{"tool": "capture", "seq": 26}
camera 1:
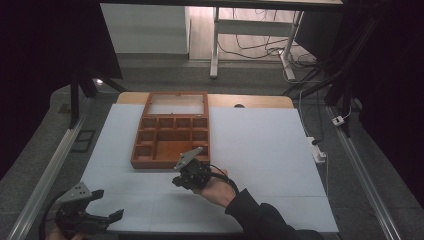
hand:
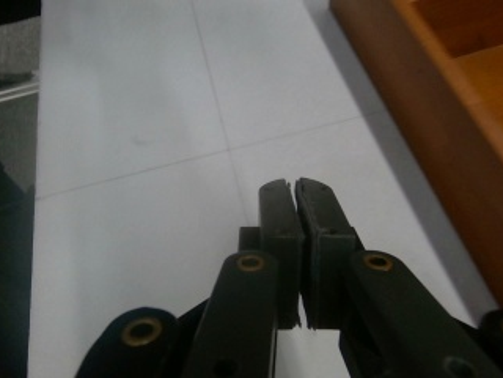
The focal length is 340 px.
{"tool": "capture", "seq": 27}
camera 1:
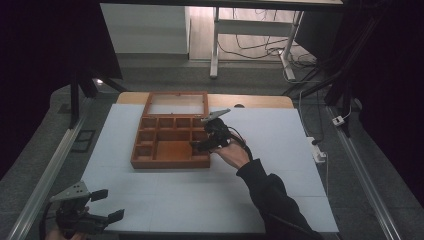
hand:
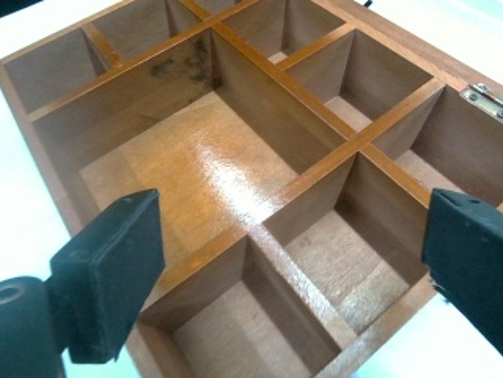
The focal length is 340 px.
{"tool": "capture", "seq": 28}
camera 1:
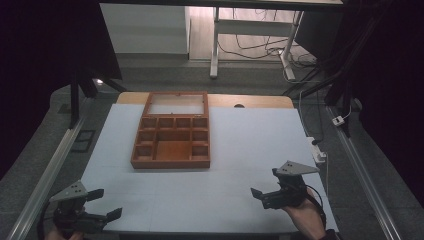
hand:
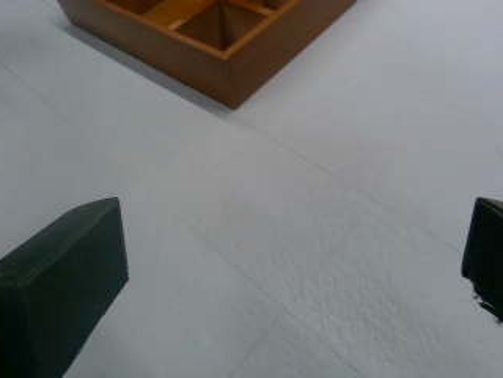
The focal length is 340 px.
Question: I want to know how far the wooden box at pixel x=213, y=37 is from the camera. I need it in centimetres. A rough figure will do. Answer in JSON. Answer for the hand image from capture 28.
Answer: {"value_cm": 31}

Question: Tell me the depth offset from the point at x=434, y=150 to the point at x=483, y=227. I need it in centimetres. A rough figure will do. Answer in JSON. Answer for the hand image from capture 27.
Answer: {"value_cm": -13}

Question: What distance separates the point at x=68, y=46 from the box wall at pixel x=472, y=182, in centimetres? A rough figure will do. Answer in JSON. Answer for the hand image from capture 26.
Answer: {"value_cm": 25}

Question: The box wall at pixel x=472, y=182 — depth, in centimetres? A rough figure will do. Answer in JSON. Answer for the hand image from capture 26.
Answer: {"value_cm": 13}

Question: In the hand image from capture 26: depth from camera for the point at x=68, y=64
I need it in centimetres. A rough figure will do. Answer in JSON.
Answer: {"value_cm": 22}

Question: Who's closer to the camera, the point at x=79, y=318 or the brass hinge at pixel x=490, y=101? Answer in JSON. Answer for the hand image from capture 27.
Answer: {"value": "point at x=79, y=318"}

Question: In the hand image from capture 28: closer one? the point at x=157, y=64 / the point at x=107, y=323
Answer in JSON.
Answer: {"value": "point at x=107, y=323"}

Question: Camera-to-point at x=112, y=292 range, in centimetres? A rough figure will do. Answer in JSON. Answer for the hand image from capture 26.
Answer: {"value_cm": 16}

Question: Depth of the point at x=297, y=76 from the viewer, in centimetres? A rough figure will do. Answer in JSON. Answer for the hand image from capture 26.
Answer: {"value_cm": 20}

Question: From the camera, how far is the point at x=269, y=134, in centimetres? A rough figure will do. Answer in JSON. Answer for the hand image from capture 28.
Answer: {"value_cm": 27}

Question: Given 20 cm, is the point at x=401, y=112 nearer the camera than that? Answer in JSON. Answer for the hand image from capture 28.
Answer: {"value": false}

